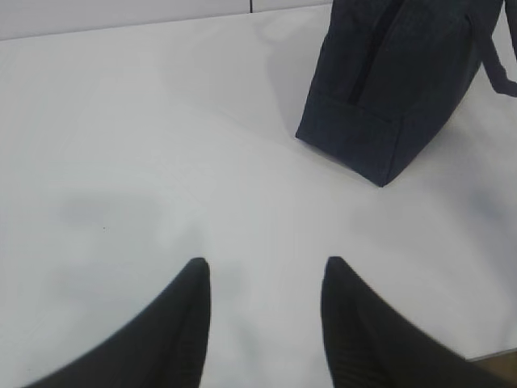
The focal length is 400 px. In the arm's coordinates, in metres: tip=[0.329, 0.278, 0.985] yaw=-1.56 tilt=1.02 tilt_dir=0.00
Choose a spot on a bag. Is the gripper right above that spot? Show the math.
Bag: at (397, 80)
Spot straight below the gripper: below the picture
Error right in the picture ≈ 0.125 m
Error up in the picture ≈ 0.250 m
Picture right, in the arm's axes = (cos(yaw), sin(yaw)) = (cos(-1.56), sin(-1.56)) = (0.011, -1.000)
Picture up, in the arm's axes = (-sin(yaw), cos(yaw)) = (1.000, 0.011)
Move = error right × picture right + error up × picture up = 0.125 × (0.011, -1.000) + 0.250 × (1.000, 0.011) = (0.251, -0.122) m
Goal = tip + move = (0.329, 0.278) + (0.251, -0.122) = (0.580, 0.156) m
Length of the move = √(0.251² + (-0.122)²) = 0.279 m
Lined up (within 0.02 m)? 0.279 ≥ 0.02, so no
